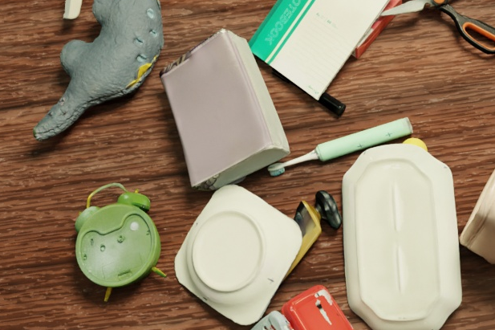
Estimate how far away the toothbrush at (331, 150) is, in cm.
109.6
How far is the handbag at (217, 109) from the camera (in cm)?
109.2
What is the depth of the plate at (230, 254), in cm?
102.8
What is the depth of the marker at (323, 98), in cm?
113.6
